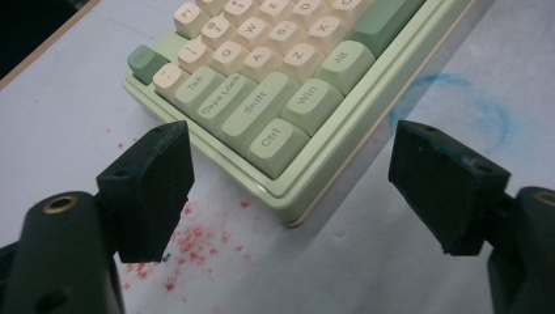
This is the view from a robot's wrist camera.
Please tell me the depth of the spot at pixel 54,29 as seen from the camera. around 1283 millimeters
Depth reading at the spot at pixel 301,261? around 115 millimeters
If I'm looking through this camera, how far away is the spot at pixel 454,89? around 128 millimeters
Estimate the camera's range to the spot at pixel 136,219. around 71 millimeters
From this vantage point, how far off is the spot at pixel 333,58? around 122 millimeters
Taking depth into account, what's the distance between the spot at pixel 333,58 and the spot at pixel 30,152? around 248 millimeters
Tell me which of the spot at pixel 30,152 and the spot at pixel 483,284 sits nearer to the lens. the spot at pixel 483,284
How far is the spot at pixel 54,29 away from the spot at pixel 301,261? around 1686 millimeters
